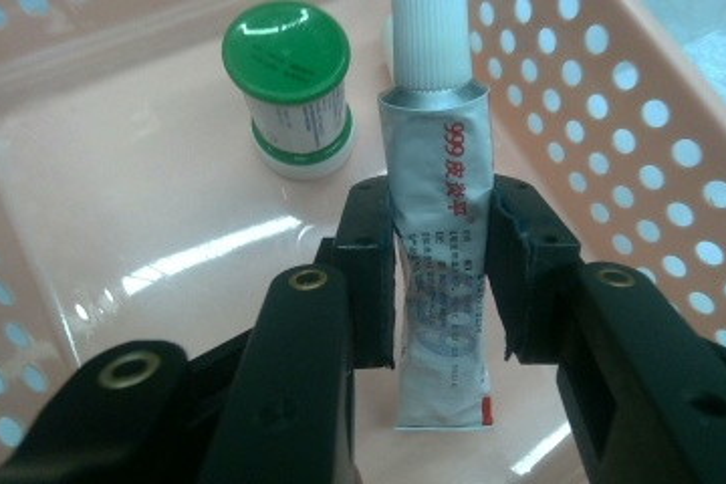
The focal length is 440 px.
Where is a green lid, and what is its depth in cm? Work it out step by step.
Location: (285, 47)
Opposite edges: (222, 53), (349, 53)
Span in pixels = 349 - 222 = 127 px
Physical span ≈ 3.9 cm
Distance from the camera = focal length * physical span / span in pixels = 440 * 3.9 / 127 = 13.5 cm
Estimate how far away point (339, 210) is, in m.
0.180
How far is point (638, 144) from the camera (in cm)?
14.2
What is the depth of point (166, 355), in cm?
6.1
